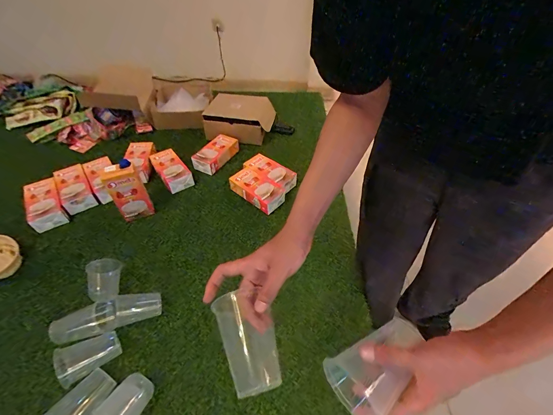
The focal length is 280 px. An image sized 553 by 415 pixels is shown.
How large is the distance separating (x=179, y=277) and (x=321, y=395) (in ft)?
1.571

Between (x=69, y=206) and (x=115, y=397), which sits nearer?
(x=115, y=397)

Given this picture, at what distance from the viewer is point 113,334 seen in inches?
26.09

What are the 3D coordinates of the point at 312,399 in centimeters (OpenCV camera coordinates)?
(8.0, 42.1, 61.3)

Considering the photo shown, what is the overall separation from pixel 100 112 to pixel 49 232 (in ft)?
1.919

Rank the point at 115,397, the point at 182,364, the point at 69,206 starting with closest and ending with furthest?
the point at 115,397
the point at 182,364
the point at 69,206

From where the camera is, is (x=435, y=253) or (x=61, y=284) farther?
(x=61, y=284)

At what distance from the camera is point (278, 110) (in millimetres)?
1315

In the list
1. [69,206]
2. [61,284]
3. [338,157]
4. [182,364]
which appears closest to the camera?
[338,157]

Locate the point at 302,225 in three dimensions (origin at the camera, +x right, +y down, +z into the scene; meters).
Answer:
(0.036, 0.026, 0.388)

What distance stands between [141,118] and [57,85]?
48.9 cm

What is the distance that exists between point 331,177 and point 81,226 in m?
0.883

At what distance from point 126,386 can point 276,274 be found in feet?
1.596

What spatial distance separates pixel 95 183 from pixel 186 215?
333 millimetres

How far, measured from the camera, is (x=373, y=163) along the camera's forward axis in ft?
1.972

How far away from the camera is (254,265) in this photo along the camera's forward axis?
36.6 centimetres

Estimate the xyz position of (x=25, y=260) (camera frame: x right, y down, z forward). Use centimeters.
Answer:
(-72.7, 15.4, 80.6)

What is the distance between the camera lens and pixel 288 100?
138.6cm

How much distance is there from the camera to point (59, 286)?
2.640 ft

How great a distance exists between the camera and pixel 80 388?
1.914 feet

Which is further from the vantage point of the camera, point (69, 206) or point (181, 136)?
point (181, 136)

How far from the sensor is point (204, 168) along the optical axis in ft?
3.619

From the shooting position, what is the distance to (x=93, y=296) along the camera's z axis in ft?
2.343
